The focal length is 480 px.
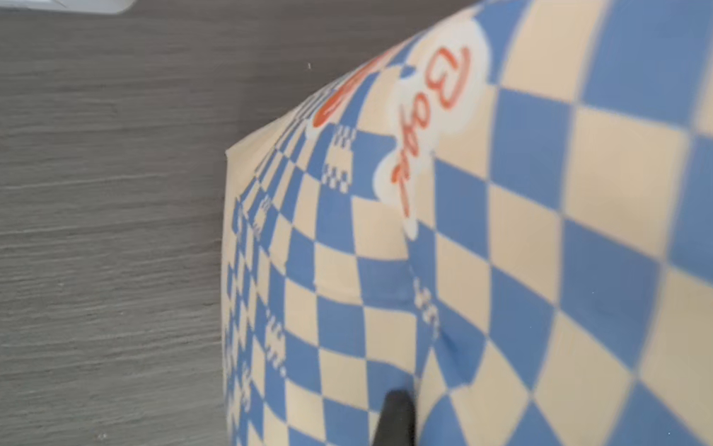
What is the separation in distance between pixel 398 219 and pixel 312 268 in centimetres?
3.0

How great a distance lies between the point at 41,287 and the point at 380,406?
274 mm

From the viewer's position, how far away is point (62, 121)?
297mm

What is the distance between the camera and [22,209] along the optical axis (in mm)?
299

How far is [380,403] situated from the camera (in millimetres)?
101

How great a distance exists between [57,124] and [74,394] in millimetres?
147

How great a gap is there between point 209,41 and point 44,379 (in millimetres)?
206

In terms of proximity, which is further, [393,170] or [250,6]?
[250,6]

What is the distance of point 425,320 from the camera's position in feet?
0.278

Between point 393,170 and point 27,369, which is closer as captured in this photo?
point 393,170

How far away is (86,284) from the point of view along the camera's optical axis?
0.305 m

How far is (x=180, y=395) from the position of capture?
0.315 m

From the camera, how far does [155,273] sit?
0.308 meters

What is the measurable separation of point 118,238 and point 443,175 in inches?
10.84

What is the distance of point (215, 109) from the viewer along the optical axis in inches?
11.95

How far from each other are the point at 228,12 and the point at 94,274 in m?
0.168

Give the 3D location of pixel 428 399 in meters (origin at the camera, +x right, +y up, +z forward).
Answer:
(0.012, -0.026, 0.082)

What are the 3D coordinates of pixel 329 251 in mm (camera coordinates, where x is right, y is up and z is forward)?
(-5, -5, 108)

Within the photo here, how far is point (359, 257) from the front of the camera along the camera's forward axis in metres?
0.100

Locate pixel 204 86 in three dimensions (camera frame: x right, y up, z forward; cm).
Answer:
(-9.4, 8.2, 30.2)
